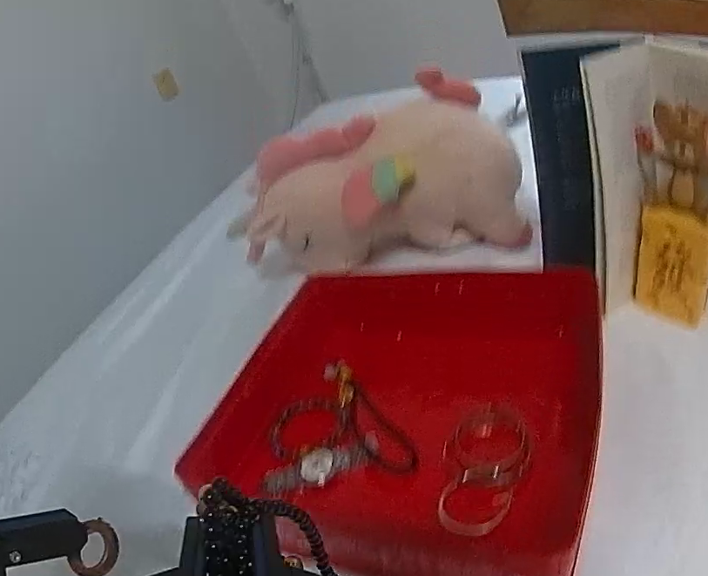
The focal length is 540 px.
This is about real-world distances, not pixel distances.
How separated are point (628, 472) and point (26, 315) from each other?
1.308 m

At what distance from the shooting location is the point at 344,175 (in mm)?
527

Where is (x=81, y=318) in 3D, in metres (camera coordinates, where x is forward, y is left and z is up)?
(1.306, 0.726, -0.065)

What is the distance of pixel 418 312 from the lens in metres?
0.458

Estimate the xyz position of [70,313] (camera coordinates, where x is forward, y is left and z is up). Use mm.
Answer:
(1276, 741, -48)

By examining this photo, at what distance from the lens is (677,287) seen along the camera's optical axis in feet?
1.299

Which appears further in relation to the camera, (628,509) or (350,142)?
(350,142)

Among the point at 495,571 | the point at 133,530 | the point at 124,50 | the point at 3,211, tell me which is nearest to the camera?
the point at 495,571

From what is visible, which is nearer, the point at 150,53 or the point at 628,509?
the point at 628,509

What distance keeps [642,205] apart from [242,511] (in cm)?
41.7

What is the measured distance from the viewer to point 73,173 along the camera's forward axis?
1282 millimetres

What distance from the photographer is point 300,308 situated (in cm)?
46.3

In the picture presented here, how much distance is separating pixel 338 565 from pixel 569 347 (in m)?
0.246

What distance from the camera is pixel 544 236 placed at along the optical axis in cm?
44.7

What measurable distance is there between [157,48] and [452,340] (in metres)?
1.524

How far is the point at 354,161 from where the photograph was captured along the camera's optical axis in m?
0.530

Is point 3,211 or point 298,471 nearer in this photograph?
point 298,471

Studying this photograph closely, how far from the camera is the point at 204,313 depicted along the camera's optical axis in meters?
0.618

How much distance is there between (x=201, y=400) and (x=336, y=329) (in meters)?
0.144

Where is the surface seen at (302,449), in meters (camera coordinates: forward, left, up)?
(0.394, 0.038, -0.122)

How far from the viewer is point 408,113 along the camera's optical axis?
525mm

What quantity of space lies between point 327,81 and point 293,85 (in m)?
0.134

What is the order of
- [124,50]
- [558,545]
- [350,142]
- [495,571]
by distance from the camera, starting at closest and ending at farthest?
[495,571] < [558,545] < [350,142] < [124,50]
